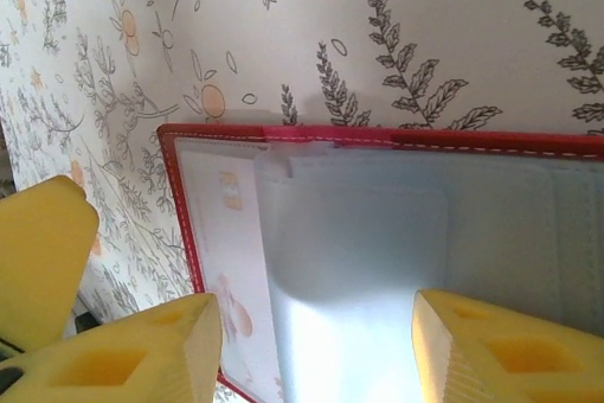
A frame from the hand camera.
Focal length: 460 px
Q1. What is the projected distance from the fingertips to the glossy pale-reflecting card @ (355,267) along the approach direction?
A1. 0.015m.

